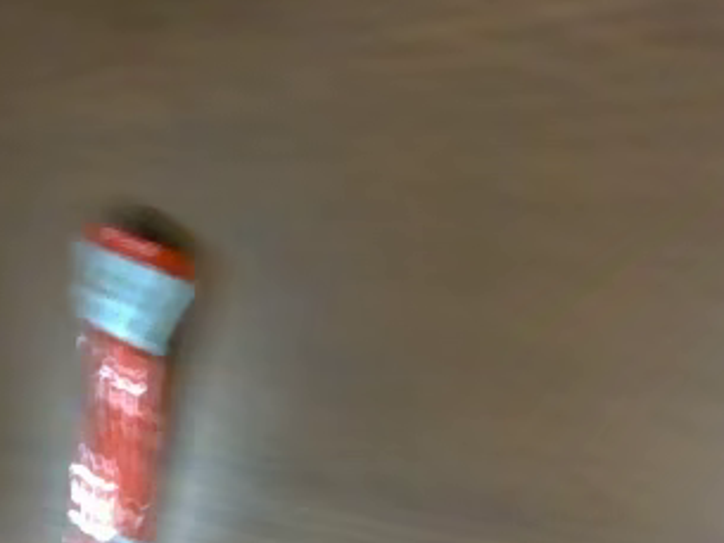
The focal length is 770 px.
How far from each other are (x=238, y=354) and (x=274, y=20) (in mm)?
102

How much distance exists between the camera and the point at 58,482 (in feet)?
0.988

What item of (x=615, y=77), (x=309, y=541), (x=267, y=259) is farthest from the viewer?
(x=309, y=541)

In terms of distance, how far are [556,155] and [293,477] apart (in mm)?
134

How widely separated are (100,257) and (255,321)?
0.200ft

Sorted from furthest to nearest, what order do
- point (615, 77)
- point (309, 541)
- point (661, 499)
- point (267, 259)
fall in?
point (309, 541), point (267, 259), point (661, 499), point (615, 77)

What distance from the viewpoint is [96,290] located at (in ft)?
0.865

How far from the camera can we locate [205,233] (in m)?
0.239

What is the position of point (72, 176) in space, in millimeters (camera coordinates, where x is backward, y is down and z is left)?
(-254, -31, 96)

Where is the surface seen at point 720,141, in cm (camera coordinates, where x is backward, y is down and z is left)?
(-17.7, -2.9, -8.0)

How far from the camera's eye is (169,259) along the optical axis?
0.247m

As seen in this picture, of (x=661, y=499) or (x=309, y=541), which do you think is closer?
(x=661, y=499)

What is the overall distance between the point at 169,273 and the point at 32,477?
0.125m

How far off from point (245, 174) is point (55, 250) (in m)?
0.085

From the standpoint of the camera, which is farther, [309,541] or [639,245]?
[309,541]

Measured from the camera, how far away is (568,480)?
214mm

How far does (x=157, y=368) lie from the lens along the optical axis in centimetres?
26.2

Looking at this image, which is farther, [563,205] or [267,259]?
[267,259]

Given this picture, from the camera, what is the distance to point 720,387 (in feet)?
0.628

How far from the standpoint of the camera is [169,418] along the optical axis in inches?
10.51

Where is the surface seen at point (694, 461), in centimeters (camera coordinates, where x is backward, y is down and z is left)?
(-19.8, 4.9, -8.6)

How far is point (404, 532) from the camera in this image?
0.241 m

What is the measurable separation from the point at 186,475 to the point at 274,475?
0.038m
